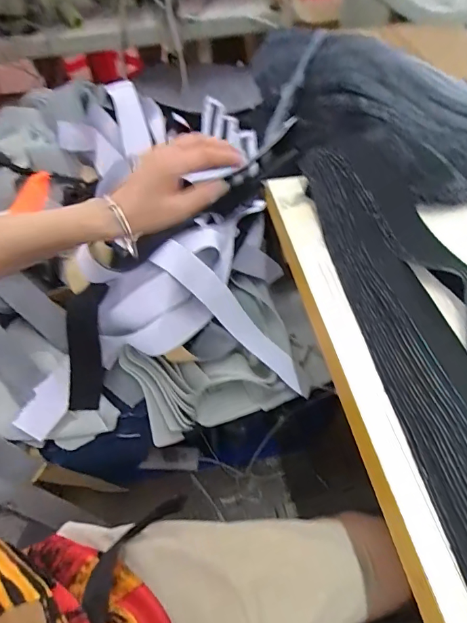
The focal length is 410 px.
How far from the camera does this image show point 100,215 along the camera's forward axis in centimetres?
39.8

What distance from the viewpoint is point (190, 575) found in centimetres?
42.4

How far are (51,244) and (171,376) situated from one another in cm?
28.1

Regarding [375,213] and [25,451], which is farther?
[25,451]

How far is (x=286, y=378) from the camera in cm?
63.6

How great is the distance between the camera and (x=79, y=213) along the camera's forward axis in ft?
1.307

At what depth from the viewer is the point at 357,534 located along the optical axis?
0.532m

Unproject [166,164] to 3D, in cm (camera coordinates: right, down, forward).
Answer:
(-6.0, -13.1, 37.0)

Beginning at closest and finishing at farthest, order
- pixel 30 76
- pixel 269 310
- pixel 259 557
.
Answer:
pixel 259 557 → pixel 269 310 → pixel 30 76

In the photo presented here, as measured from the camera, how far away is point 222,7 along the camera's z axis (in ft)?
3.585

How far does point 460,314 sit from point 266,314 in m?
0.339

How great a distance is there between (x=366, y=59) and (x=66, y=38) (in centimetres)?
73.1

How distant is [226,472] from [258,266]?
60.7 centimetres

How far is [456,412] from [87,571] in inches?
15.07

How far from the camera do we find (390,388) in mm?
386

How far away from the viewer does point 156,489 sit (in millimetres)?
1078

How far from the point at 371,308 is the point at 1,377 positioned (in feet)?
1.824

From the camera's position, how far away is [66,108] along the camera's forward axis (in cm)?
90.5

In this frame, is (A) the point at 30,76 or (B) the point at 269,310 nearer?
(B) the point at 269,310

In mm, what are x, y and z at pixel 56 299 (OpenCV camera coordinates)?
(-314, -20, 729)

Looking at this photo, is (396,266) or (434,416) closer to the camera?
(434,416)

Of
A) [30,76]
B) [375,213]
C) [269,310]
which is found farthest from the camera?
[30,76]

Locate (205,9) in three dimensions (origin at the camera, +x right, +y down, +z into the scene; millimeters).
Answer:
(-74, -781, 1076)
